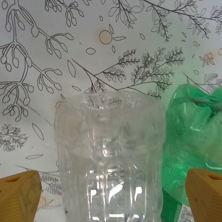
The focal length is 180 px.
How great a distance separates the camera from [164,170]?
0.131 meters

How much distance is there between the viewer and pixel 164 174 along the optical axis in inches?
5.17

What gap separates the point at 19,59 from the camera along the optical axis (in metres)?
0.106

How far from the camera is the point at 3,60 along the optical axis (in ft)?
0.341

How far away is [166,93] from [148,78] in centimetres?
2.2

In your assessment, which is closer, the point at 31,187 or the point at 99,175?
the point at 31,187

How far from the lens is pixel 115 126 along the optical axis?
0.121 m

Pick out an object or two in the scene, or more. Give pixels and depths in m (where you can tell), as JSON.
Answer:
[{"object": "crumpled green plastic bottle", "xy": [208, 134], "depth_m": 0.102}, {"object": "clear ribbed plastic bottle", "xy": [109, 148]}]

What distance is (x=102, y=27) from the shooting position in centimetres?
11.9

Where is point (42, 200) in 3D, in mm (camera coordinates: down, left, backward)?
(68, 52, -137)

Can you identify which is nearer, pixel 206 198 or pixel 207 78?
pixel 206 198

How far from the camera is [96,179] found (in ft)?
0.413

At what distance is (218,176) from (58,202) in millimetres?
117

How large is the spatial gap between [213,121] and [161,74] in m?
0.060

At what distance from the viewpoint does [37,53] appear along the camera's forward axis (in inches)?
4.29

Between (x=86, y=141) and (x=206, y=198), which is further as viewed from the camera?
(x=86, y=141)

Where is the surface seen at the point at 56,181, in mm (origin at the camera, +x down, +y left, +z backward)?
(53, 42, -137)

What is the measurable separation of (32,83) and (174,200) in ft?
0.403
